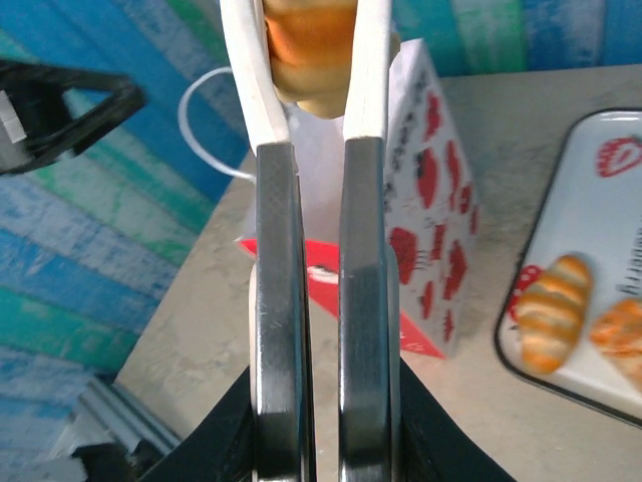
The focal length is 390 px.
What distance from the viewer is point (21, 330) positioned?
2.116ft

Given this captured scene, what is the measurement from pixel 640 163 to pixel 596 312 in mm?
192

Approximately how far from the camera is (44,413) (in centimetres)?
70.0

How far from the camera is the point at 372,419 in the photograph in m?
0.067

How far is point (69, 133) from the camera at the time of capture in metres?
0.241

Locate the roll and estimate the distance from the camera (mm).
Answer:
(311,40), 119 mm

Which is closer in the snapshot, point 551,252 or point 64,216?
point 551,252

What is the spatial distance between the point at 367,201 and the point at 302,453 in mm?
47

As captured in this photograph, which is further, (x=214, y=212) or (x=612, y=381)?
(x=214, y=212)

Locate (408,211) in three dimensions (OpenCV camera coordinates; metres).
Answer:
(0.073, -0.023, 0.330)

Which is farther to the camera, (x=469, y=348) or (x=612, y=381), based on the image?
(x=469, y=348)

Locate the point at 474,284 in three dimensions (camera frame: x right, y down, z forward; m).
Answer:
(0.188, 0.056, 0.480)

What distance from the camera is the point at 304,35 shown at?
118 millimetres

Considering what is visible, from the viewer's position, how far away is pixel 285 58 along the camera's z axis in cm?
12.2

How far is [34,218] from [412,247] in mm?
614

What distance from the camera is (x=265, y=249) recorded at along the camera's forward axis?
0.076m

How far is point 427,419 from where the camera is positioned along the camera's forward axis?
6.6cm

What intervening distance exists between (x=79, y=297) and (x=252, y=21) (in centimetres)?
75.8
